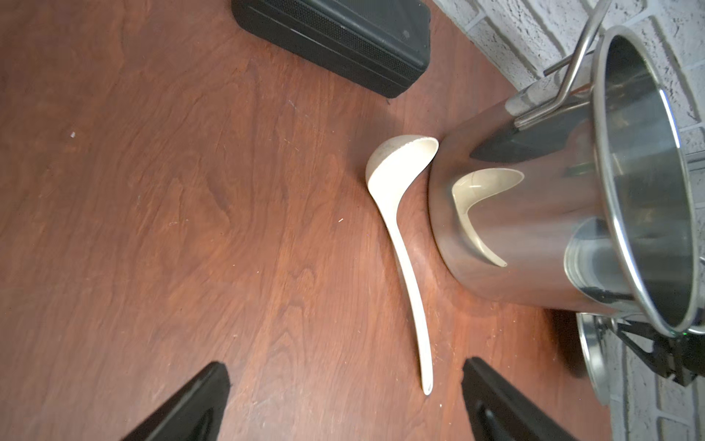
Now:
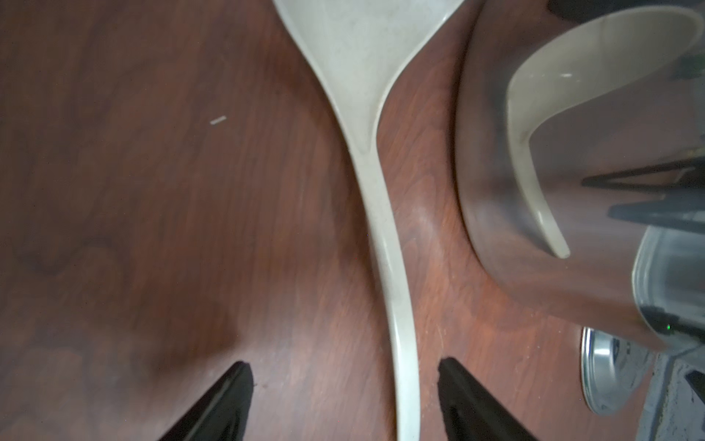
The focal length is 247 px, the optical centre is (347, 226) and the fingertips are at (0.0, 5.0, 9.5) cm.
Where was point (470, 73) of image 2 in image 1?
[432, 186]
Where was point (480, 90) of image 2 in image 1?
[437, 194]
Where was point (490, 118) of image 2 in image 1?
[443, 207]
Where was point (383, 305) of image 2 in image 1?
[406, 296]
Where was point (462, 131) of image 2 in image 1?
[432, 211]
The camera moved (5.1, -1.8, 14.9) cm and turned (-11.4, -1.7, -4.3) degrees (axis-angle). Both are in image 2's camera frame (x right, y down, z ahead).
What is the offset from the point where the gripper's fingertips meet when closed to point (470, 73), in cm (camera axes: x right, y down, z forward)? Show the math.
In image 1: (432, 186)
Lens distortion: small
Without the rotation = (432, 186) rotated by (11.4, 1.7, 4.3) degrees = (450, 140)
Shift in y = 140 - 73 = 67 px
Pixels from centre = 140 - 226 = -86 px
Depth = (focal length * move down - pixels from centre * move ahead) / shift = (247 * (-1.8) - (-86) * 14.9) / 67 = (-444.6 - (-1281.4)) / 67 = 836.8 / 67 = 12.5 cm
Right of the camera ~ 6.2 cm
Down from the camera ~ -7.3 cm
Offset = (right, down, depth) - fingertips = (6.2, -7.3, 12.5) - (0.0, 5.0, 9.5) = (6.2, -12.3, 3.0) cm
Would closing now pinch that exact spot? no
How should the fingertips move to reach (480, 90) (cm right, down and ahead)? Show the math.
In image 1: (437, 194)
Lens distortion: small
Without the rotation = (437, 194) rotated by (11.4, 1.7, 4.3) degrees = (454, 149)
Shift in y = 149 - 90 = 59 px
Pixels from centre = 149 - 226 = -77 px
Depth = (focal length * move down - pixels from centre * move ahead) / shift = (247 * (-1.8) - (-77) * 14.9) / 59 = (-444.6 - (-1147.3)) / 59 = 702.7 / 59 = 11.9 cm
Right of the camera ~ 6.4 cm
Down from the camera ~ -6.2 cm
Offset = (right, down, depth) - fingertips = (6.4, -6.2, 11.9) - (0.0, 5.0, 9.5) = (6.4, -11.2, 2.4) cm
Would closing now pinch that exact spot? no
